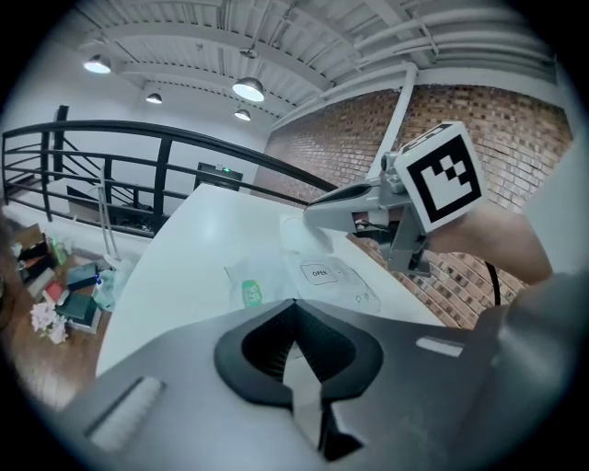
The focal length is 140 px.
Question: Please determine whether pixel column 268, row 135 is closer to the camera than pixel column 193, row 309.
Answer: no

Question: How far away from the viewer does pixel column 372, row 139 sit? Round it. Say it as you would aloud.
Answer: one hundred twenty-two centimetres

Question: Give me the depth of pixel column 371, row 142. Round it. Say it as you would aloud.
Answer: one hundred twenty-two centimetres

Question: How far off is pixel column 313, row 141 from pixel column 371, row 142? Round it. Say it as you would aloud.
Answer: one hundred thirty-five centimetres

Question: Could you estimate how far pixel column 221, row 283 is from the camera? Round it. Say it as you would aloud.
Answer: eighteen centimetres

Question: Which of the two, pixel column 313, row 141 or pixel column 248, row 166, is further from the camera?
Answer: pixel column 248, row 166

